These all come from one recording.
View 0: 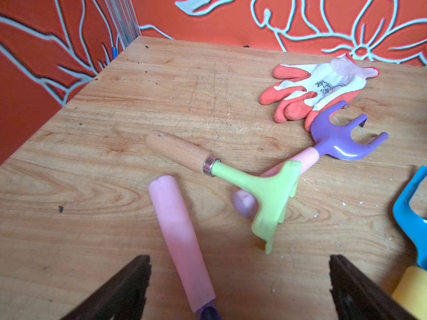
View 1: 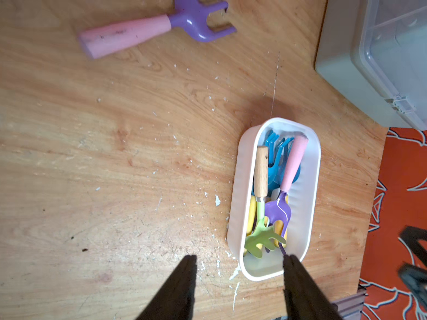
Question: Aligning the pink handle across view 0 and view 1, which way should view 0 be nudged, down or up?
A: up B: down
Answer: A

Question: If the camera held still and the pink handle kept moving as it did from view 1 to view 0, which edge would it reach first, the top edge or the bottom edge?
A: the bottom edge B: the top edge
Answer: A

